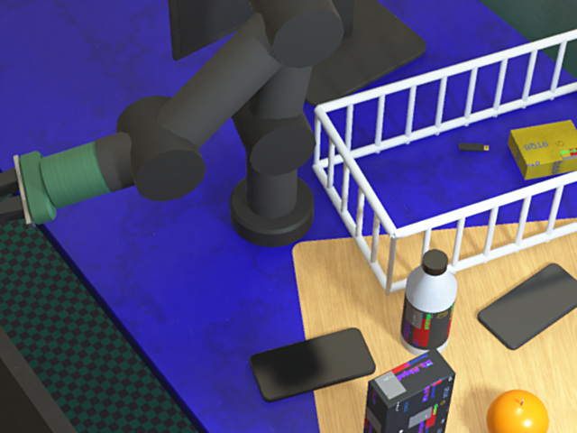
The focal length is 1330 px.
how far apart the box at column 544, row 149 and the plug at column 472, row 147
Use meters. Answer: 0.10m
Give me the direct distance from the phone at column 312, row 364 to pixel column 576, row 67. Use meters. Answer: 0.75m
Say the depth of the phone at column 312, row 364. Use meters. Answer: 1.61m
Between pixel column 214, row 57 and pixel column 268, row 182, what's the distance (meters)? Answer: 0.21m
Depth of pixel column 576, row 67 from the viewer (meters)? Answer: 2.08m
Range to the plug at column 472, row 147 (meters)? Answer: 1.85m
Determine whether the box at column 544, row 149 is located at a distance greater than 3.8m from the camera. Answer: no
